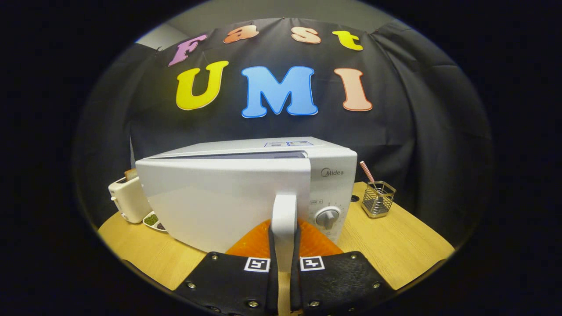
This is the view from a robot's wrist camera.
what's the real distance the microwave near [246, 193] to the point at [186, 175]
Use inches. 3.2 inches
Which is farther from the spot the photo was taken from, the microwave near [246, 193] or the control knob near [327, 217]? The control knob
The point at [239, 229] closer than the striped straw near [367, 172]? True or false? True
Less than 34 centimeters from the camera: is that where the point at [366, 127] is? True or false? False
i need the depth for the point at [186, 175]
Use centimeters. 14.4 centimeters
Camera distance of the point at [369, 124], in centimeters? 56.8 centimeters
